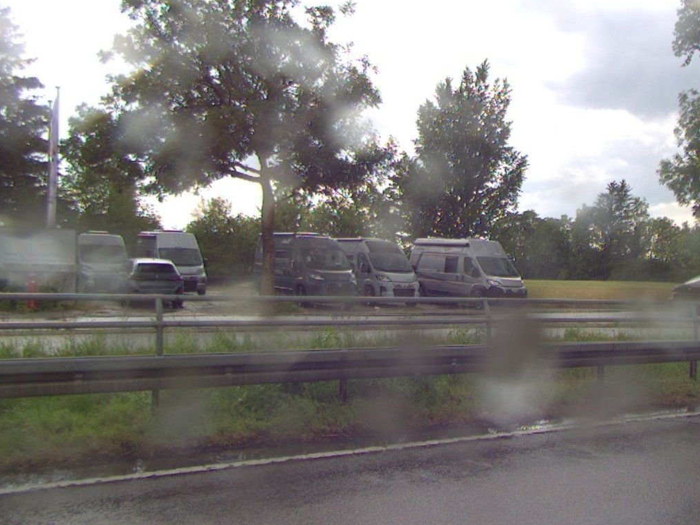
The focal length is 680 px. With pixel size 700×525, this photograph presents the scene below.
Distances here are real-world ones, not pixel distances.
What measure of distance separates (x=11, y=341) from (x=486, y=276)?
1950 centimetres

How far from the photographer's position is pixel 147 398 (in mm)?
6755

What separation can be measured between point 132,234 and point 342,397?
55.8m

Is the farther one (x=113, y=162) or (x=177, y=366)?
(x=113, y=162)

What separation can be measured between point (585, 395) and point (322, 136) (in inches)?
551

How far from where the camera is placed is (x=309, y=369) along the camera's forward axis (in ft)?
23.4

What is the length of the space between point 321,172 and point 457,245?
771cm

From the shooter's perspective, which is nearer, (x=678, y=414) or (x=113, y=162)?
(x=678, y=414)

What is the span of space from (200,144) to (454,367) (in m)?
17.5

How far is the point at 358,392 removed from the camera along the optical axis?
790 centimetres

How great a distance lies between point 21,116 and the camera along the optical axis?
45585mm

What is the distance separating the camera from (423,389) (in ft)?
25.3

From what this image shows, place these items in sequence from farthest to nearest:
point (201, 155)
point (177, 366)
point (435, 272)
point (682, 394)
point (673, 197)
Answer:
point (673, 197) > point (435, 272) > point (201, 155) > point (682, 394) > point (177, 366)

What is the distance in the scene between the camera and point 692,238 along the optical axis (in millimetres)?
36222

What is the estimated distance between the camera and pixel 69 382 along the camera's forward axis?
6218 mm

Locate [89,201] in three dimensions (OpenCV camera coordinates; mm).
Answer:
(-22231, -5016, 61379)

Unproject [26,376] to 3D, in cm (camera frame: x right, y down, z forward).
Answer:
(-275, 94, 610)

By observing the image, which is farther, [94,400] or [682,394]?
[682,394]

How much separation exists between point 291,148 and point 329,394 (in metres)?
19.1

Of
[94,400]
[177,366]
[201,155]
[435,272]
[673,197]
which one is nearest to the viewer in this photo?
[177,366]

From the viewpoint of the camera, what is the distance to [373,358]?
753cm

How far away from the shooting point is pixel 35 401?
688 cm

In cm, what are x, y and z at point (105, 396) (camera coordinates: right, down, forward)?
(-246, 131, 715)
